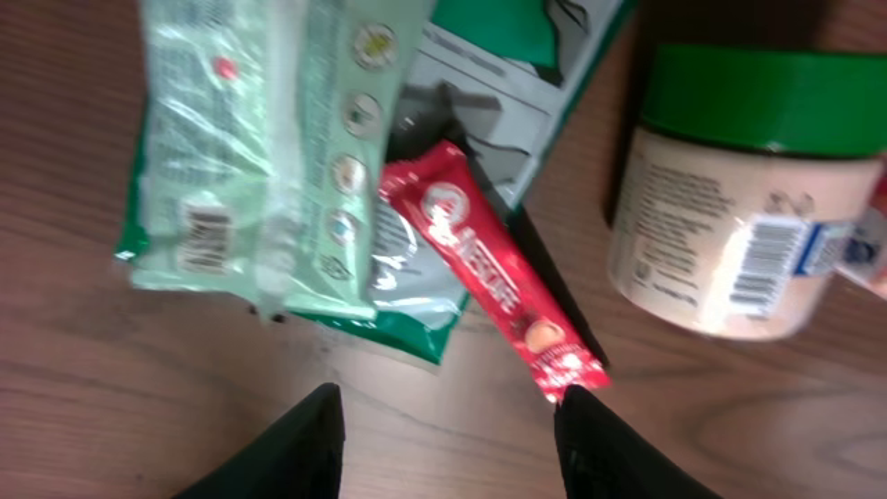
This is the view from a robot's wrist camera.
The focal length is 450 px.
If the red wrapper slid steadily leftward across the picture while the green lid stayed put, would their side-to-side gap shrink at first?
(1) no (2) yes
1
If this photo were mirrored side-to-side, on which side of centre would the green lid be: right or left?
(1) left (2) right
1
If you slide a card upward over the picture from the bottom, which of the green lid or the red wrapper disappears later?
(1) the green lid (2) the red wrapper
1
